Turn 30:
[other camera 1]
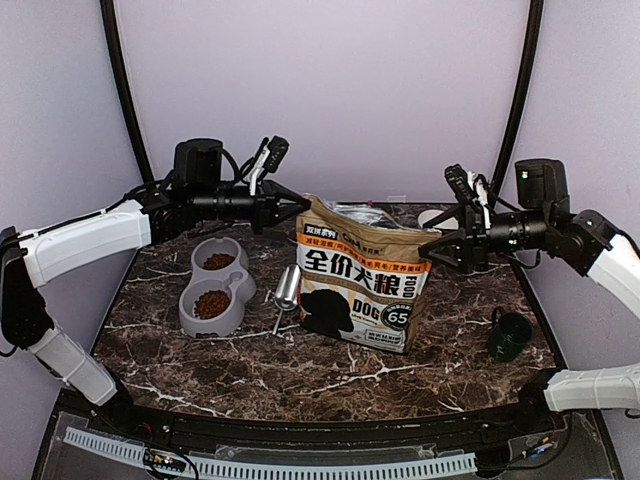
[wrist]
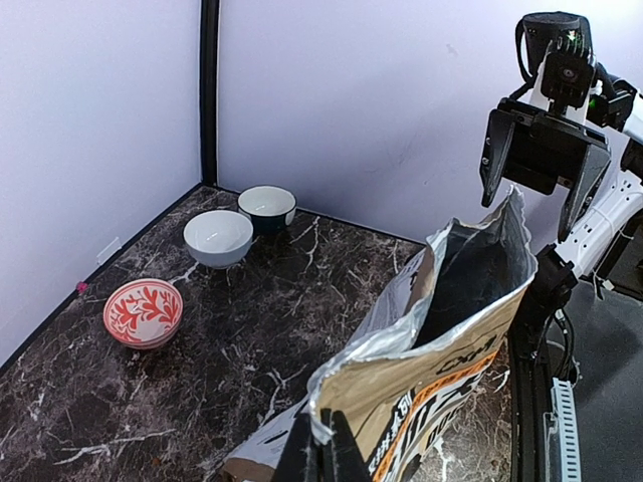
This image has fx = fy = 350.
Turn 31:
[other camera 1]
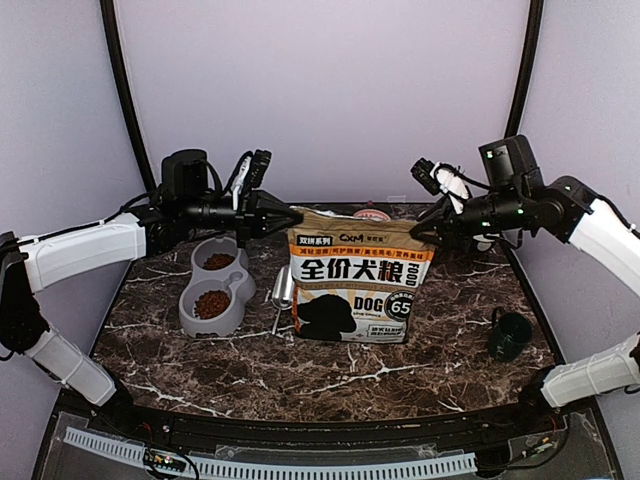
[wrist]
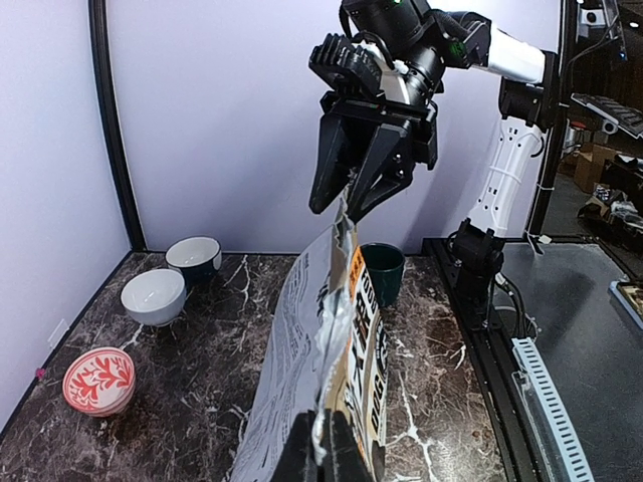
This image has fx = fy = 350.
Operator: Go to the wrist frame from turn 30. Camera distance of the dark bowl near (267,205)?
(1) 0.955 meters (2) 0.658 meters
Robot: 2
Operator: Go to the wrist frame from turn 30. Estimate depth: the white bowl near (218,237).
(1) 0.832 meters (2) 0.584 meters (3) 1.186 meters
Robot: 2
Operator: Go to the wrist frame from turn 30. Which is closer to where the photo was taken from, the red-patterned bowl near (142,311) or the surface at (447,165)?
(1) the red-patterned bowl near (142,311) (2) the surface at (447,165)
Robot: 1
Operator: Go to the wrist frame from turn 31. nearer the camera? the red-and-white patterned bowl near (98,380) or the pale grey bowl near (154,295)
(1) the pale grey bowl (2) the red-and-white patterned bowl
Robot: 2
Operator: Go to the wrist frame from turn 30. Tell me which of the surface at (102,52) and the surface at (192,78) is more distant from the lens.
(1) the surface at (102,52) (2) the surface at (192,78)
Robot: 2
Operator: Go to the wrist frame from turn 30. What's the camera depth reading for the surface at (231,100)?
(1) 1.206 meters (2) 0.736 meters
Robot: 2
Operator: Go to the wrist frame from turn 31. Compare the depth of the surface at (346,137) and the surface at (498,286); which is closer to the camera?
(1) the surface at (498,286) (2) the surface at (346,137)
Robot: 2
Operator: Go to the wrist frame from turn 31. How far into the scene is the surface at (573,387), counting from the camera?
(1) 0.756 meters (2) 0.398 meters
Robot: 2
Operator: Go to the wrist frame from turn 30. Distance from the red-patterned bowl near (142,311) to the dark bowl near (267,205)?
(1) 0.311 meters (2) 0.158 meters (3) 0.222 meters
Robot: 1
